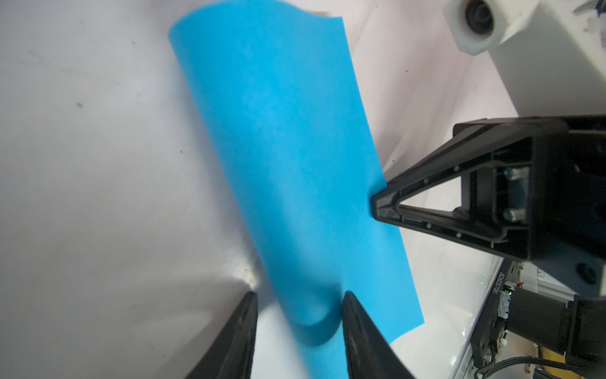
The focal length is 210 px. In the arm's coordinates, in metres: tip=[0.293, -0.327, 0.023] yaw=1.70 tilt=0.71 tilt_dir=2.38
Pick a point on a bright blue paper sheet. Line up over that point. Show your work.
Bright blue paper sheet: at (264, 57)
Spot straight below the gripper: (297, 306)
Error right in the picture ≈ -0.018 m
Error up in the picture ≈ 0.094 m
Picture right, in the arm's axes = (cos(yaw), sin(yaw)) = (cos(1.70), sin(1.70)) = (-0.129, 0.992)
Picture up, in the arm's axes = (-sin(yaw), cos(yaw)) = (-0.992, -0.129)
Move = error right · picture right + error up · picture up = -0.018 · (-0.129, 0.992) + 0.094 · (-0.992, -0.129) = (-0.091, -0.030) m
New position = tip + move = (0.293, -0.327) + (-0.091, -0.030) = (0.202, -0.357) m
Length of the move = √((-0.091)² + (-0.030)²) = 0.096 m
Lined up before the move (within 0.02 m)? 0.096 ≥ 0.02, so no
